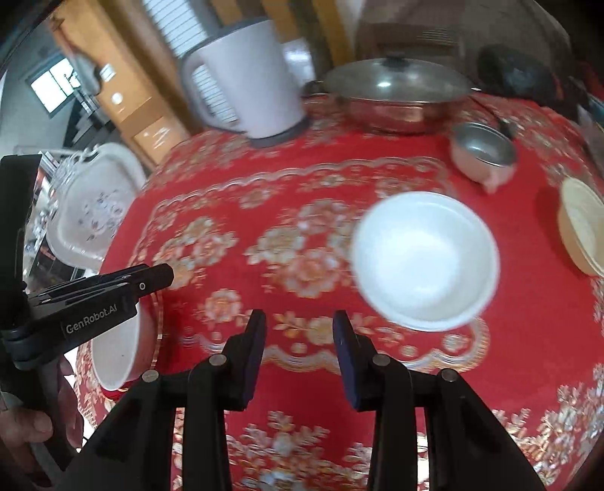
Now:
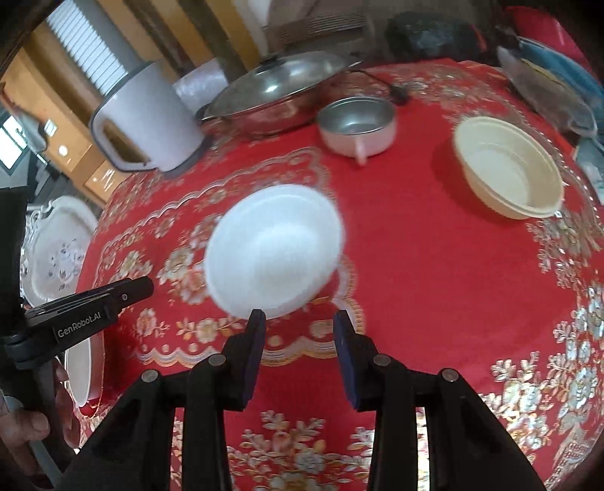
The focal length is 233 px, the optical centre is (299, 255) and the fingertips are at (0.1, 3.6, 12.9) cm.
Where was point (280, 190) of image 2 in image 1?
[432, 197]
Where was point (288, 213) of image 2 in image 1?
[438, 224]
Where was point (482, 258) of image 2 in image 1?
[564, 301]
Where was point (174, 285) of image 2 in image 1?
[273, 269]
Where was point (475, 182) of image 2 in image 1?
[571, 237]
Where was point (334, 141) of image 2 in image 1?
[462, 162]
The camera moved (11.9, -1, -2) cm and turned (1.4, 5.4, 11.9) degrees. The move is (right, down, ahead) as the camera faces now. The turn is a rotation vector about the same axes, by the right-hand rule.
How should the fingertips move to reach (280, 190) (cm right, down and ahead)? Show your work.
Same point in image 1: (432, 197)
Lens distortion: too large to triangulate
Estimated depth ~ 22.6 cm
Right of the camera ~ -1.9 cm
Down from the camera ~ -6.6 cm
From the fingertips = (right, down, depth) - fingertips = (-1.9, -6.6, 22.6) - (0.1, 3.6, 12.9) = (-2.0, -10.2, 9.7) cm
Is that point where the fingertips would close? no
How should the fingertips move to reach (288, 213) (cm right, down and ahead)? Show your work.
Same point in image 1: (438, 224)
Lens distortion: too large to triangulate
Estimated depth ~ 23.1 cm
Right of the camera = (x - centre x) * depth / focal length = (288 - 299) * 23.1 / 233 = -1.1 cm
Down from the camera = (y - centre y) * depth / focal length = (213 - 255) * 23.1 / 233 = -4.2 cm
From the fingertips = (right, down, depth) - fingertips = (-1.1, -4.2, 23.1) - (0.1, 3.6, 12.9) = (-1.2, -7.8, 10.2) cm
Is that point where the fingertips would close? no
